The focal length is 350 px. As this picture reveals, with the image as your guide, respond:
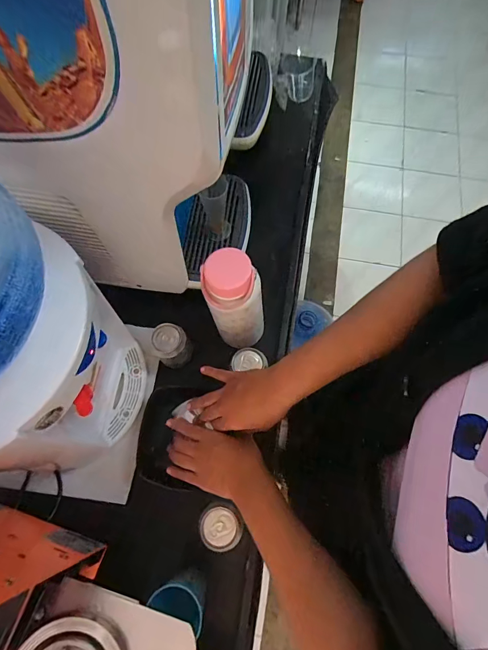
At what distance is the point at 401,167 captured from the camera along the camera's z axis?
5.828 feet

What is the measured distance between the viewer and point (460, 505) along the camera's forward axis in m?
0.197

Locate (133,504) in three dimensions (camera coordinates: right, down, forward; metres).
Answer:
(-0.200, 0.326, 0.634)

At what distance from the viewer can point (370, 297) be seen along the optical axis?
413 mm

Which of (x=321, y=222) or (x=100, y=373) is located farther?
(x=321, y=222)

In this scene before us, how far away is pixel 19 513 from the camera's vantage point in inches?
21.00

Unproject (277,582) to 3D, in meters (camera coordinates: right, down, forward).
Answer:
(0.036, 0.281, 0.383)

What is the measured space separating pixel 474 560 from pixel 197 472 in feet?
1.243

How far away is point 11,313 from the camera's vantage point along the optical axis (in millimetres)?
276

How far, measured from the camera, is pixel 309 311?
107.7 cm

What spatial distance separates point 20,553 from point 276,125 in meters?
0.944

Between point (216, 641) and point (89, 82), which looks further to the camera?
point (216, 641)

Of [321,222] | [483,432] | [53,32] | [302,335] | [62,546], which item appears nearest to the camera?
[483,432]

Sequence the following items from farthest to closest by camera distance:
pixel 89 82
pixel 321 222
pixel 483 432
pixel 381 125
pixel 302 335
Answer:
pixel 381 125 → pixel 321 222 → pixel 302 335 → pixel 89 82 → pixel 483 432

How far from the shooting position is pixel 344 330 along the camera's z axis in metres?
0.411

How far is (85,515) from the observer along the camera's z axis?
60.2cm

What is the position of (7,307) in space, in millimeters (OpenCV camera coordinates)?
(-185, -14, 274)

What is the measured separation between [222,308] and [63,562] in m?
0.373

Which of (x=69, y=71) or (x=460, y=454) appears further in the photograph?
(x=69, y=71)

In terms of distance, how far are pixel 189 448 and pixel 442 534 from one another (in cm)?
38.4

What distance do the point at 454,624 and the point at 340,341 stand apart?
0.881 ft

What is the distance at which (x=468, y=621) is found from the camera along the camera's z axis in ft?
0.565

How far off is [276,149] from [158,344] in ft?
1.931
